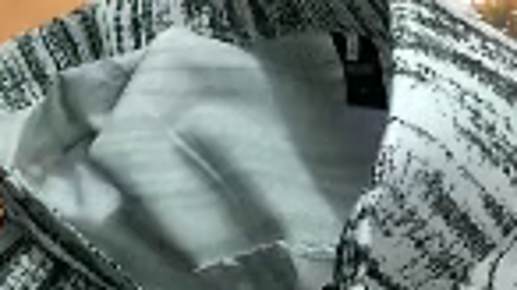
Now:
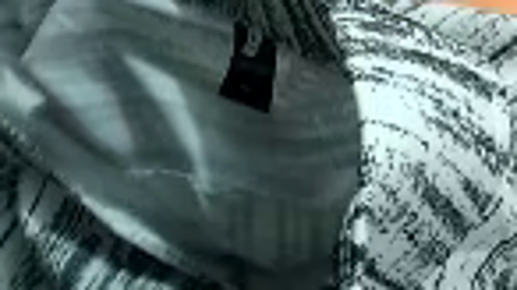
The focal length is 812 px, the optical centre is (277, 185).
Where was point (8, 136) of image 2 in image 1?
[87, 254]
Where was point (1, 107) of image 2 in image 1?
[78, 223]
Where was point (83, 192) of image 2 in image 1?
out of view
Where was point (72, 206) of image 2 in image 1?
out of view
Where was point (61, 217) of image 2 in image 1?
out of view
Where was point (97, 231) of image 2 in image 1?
out of view
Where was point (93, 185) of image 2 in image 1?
out of view
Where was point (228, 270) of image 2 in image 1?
out of view
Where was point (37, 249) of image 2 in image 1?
out of view
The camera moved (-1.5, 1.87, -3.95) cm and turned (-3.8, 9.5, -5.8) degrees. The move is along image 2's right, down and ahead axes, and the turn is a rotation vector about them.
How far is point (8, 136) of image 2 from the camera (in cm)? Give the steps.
Same point in image 1: (87, 254)
Lens distortion: small
Without the rotation = (87, 254) rotated by (3.8, -9.5, 5.8) degrees = (-65, 175)
Disparity in x = -65 − 8 = -73 px
Pixels from centre = -65 − 277 = -342 px
Depth = (focal length × move right − pixels from centre × move ahead) / disparity = (812 × (-1.5) − (-342) × (-3.95)) / (-73) = (-1218 − 1350.9) / (-73) = -2568.9 / (-73) = 35.2 cm
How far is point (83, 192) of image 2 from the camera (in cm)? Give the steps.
Same point in image 1: out of view, so can't triangulate
Estimated depth ≈ 34.4 cm
